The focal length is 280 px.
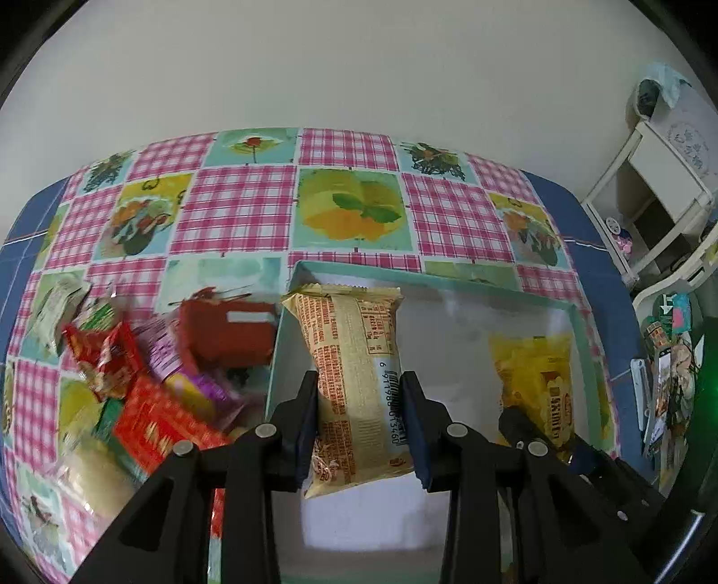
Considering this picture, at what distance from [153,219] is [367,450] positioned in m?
0.306

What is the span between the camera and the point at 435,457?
7.1 centimetres

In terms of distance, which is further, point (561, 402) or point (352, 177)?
point (352, 177)

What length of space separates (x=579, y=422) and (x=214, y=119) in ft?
1.894

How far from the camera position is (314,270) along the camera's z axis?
0.211m

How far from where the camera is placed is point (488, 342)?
0.745ft

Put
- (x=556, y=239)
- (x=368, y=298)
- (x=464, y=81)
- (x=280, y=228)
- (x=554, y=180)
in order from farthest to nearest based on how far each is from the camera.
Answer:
(x=554, y=180) → (x=556, y=239) → (x=464, y=81) → (x=280, y=228) → (x=368, y=298)

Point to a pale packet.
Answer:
(59, 306)

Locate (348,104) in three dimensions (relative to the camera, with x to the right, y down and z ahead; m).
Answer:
(-0.013, -0.274, 0.297)

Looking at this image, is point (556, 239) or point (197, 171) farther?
point (556, 239)

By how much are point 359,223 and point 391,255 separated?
4.6cm

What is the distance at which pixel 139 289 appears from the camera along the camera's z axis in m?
0.200

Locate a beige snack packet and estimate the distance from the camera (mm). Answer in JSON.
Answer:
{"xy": [354, 359], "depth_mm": 107}

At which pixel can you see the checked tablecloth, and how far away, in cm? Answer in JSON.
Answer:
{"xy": [237, 210], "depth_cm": 24.7}

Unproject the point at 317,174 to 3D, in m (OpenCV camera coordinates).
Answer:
(-0.045, -0.150, 0.282)

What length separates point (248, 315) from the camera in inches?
6.91

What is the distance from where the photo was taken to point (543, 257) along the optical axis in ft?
0.969

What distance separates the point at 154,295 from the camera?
0.201m

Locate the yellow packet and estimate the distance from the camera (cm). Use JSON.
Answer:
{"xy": [533, 382], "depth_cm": 13.2}

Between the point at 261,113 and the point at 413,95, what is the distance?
20.8cm

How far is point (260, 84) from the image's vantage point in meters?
0.251
